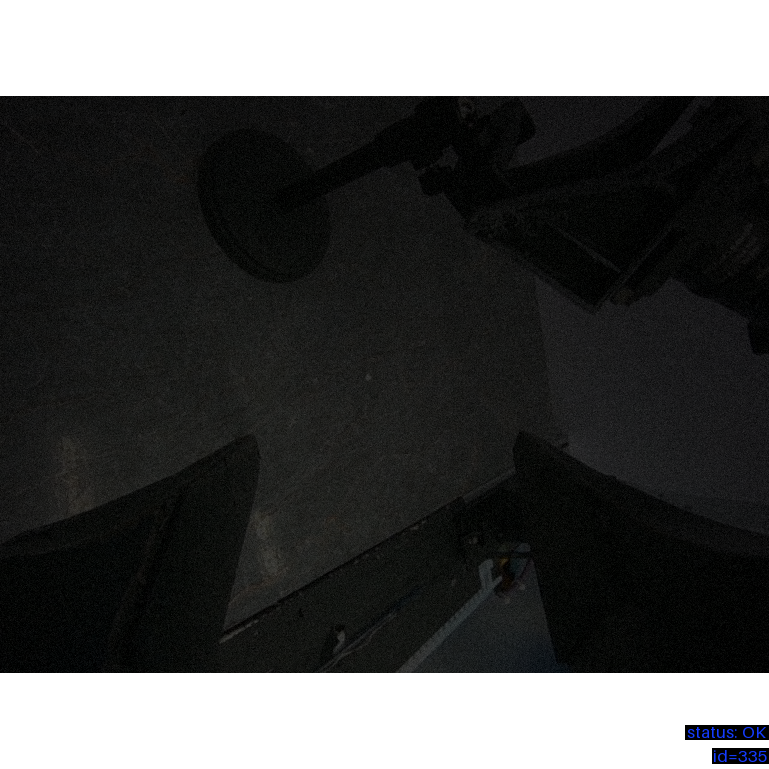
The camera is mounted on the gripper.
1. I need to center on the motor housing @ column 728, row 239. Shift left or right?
From what I can see, right.
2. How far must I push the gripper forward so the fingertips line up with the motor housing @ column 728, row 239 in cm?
Approx. 11.8 centimetres.
